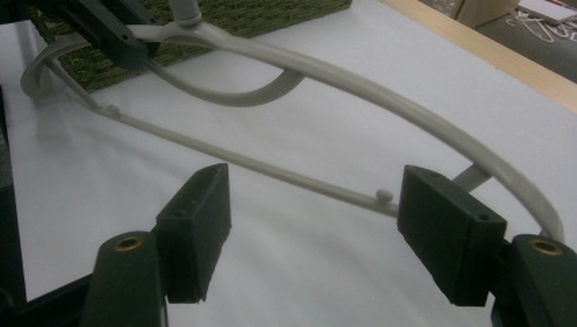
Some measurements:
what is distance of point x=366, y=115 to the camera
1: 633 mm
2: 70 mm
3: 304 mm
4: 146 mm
3
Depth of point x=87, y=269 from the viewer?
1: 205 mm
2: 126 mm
1
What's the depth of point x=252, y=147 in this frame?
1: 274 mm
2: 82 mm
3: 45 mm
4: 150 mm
1
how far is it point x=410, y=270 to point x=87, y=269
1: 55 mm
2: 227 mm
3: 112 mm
2
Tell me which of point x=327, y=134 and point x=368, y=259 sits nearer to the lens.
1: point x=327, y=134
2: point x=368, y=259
2
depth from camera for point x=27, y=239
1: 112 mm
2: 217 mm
2
